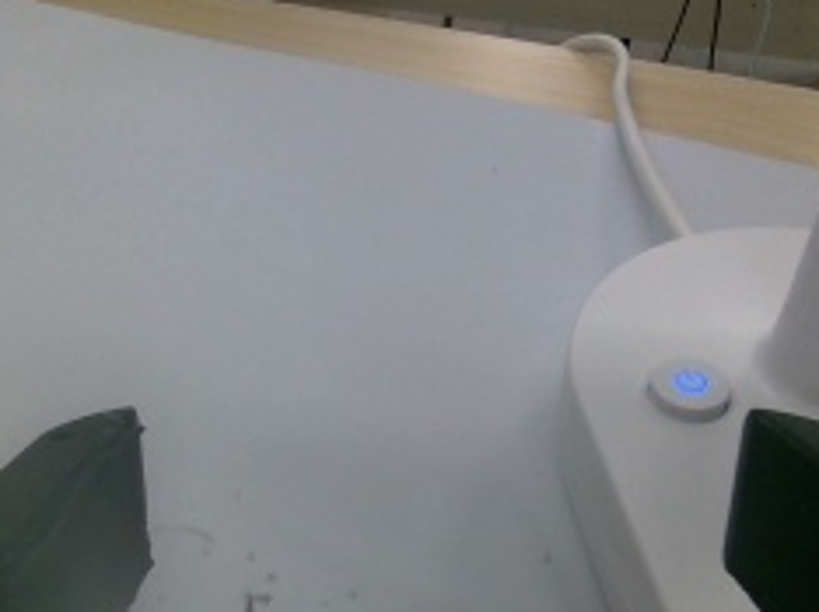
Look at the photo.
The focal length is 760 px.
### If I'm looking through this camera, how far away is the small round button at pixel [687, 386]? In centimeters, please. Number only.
15

